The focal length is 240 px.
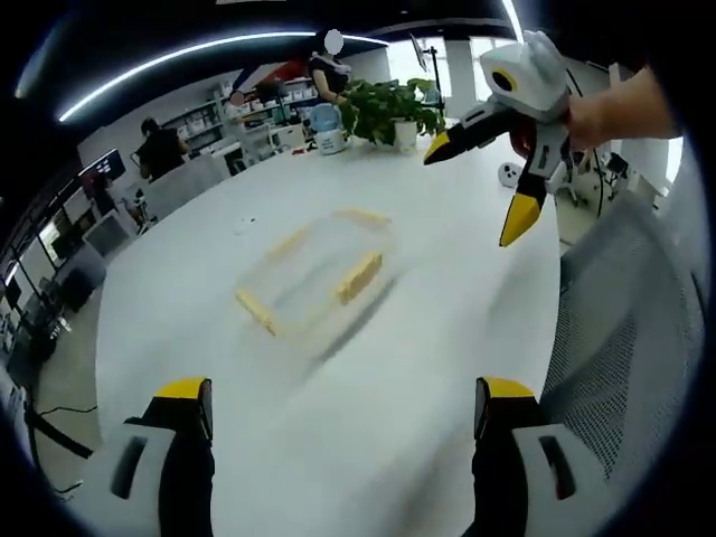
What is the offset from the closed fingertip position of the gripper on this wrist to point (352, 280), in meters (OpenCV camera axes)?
(0.002, -0.042, 0.086)

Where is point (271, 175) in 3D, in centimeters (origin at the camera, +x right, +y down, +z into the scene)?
(-30.4, -35.1, 78.9)

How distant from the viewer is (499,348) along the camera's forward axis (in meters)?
0.20

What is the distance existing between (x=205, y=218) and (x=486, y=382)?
752 millimetres

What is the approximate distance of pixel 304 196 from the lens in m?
0.56

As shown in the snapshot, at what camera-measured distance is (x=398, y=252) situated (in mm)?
344

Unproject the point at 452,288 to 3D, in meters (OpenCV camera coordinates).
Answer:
(0.123, 0.022, 0.277)

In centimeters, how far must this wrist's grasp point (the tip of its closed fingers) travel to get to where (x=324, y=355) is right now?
12.1

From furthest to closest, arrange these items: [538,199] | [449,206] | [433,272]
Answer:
1. [449,206]
2. [433,272]
3. [538,199]

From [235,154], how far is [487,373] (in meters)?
3.12

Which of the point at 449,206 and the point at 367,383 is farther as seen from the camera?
the point at 449,206

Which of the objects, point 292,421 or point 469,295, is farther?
point 469,295

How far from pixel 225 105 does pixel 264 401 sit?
6.33m

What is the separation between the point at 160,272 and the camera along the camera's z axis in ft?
1.40

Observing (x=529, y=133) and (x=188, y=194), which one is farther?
(x=188, y=194)

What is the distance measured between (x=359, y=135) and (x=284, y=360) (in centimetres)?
82.7

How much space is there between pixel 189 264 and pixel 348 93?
740 mm

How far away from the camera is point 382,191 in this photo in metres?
0.51

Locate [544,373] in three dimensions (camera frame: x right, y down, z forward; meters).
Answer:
(0.196, 0.106, 0.167)

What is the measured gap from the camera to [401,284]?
11.62 inches

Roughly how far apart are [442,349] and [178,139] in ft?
8.95

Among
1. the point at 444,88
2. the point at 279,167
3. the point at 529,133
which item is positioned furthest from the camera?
the point at 444,88

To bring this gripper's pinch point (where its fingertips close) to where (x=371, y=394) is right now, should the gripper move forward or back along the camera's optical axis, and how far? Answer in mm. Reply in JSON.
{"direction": "forward", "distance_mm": 73}

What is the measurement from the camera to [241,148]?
7.712ft

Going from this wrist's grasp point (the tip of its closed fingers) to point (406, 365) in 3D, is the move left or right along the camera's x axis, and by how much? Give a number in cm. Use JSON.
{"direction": "right", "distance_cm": 5.4}

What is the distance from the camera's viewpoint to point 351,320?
26.5 centimetres

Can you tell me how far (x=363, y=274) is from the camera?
0.22 m
